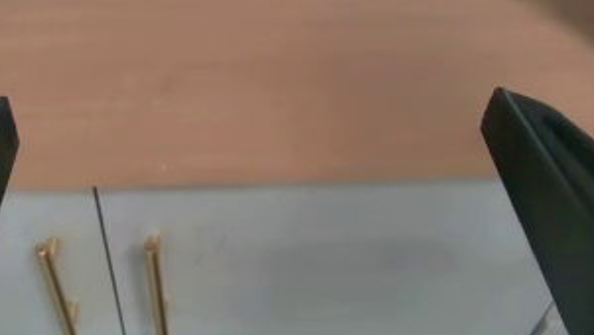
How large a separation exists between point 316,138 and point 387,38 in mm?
143

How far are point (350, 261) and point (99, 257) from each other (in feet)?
0.662

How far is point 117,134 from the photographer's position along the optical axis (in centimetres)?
43.4

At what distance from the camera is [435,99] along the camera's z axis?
1.611 ft

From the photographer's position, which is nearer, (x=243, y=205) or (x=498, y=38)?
(x=243, y=205)

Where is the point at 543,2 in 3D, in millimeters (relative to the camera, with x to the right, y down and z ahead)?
(219, -149, 603)

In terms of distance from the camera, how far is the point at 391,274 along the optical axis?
1.837 feet

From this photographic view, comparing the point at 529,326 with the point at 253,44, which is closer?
the point at 253,44

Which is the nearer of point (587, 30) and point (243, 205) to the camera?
point (243, 205)

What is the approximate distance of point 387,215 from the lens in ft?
1.587

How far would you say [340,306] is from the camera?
597 mm

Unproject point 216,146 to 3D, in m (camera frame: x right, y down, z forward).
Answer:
(-0.056, -0.015, 0.436)

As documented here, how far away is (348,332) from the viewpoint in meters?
0.644

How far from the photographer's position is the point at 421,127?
46.9 cm

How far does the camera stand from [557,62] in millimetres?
538

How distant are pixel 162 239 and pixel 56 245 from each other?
8.1cm

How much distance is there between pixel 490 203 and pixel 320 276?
0.150 meters

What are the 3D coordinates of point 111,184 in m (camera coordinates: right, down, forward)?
(-0.123, 0.011, 0.412)

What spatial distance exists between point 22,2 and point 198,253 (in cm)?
28.0

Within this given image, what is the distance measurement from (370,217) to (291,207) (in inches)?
2.49

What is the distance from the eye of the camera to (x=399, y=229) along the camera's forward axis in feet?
1.647
